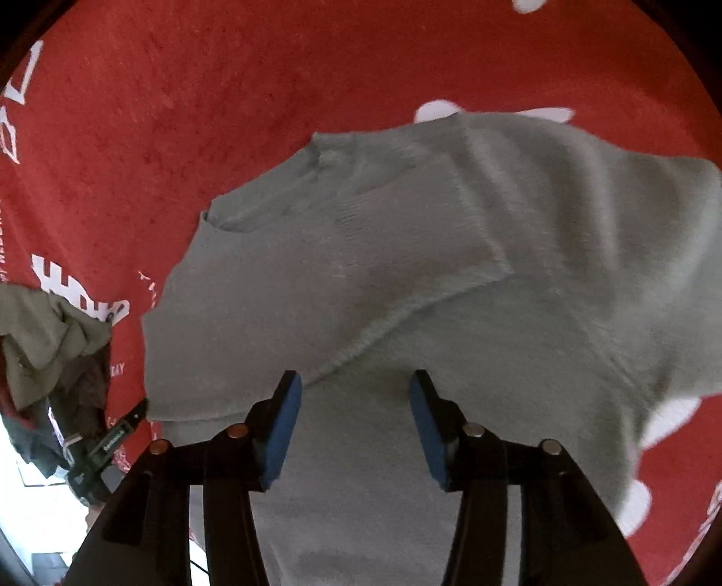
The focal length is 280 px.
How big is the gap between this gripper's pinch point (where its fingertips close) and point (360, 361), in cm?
1.3

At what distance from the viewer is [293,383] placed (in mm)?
112

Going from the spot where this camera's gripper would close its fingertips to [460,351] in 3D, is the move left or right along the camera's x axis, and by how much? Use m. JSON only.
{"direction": "right", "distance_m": 0.046}

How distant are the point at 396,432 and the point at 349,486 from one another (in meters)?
0.041

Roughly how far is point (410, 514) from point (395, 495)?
0.013 metres

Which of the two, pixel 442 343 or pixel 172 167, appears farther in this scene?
pixel 172 167

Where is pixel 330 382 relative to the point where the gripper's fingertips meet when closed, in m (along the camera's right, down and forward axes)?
(-0.013, 0.004, 0.015)

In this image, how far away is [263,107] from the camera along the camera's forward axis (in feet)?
0.538

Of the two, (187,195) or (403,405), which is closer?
(403,405)

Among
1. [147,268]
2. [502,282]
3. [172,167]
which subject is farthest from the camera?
[147,268]

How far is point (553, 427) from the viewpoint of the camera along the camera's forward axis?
0.083 m

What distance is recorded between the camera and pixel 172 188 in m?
0.220

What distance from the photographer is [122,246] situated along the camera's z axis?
0.292 metres

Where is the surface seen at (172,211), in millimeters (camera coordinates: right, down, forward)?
(-202, -107, 251)

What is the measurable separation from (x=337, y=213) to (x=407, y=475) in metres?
0.149

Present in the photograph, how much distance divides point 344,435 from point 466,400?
64mm

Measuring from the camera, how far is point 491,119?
0.395 feet

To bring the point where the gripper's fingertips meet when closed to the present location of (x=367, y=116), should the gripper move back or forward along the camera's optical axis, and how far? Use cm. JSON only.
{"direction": "forward", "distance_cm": 4.0}

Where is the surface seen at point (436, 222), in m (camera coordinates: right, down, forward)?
(0.041, -0.042, 0.129)

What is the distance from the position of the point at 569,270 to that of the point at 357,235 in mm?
111

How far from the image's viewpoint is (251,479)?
61 mm

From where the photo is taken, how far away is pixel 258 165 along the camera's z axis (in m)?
0.216

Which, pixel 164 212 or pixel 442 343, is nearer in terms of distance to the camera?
pixel 442 343

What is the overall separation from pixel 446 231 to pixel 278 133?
16.2cm

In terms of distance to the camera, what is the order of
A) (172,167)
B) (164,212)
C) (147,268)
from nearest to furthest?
(172,167)
(164,212)
(147,268)

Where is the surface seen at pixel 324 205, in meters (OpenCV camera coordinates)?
(-0.018, -0.064, 0.169)

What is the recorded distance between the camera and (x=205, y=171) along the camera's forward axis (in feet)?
0.699
